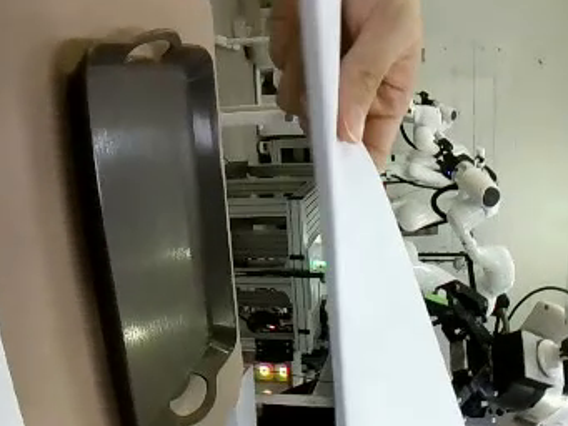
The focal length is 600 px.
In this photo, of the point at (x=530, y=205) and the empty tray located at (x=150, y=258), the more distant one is the point at (x=530, y=205).
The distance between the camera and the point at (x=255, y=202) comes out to two hundred sixteen centimetres.
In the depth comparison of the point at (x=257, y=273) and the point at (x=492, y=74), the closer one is the point at (x=257, y=273).
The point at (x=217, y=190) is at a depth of seventy-six centimetres.
